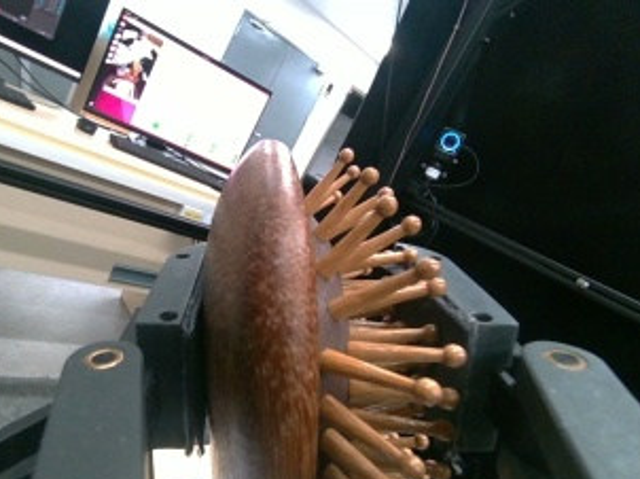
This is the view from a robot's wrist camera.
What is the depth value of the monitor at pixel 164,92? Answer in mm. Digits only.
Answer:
1616
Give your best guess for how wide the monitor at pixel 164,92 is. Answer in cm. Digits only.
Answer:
34.8
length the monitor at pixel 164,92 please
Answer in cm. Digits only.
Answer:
58.8
